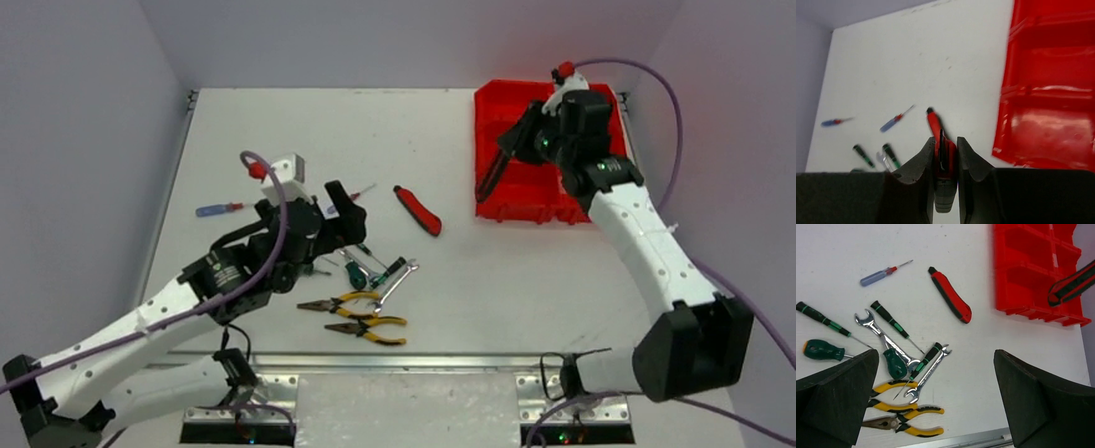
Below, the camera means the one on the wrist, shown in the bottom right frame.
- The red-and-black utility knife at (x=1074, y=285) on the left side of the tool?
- no
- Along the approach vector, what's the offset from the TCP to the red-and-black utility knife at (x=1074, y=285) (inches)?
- 7.4in
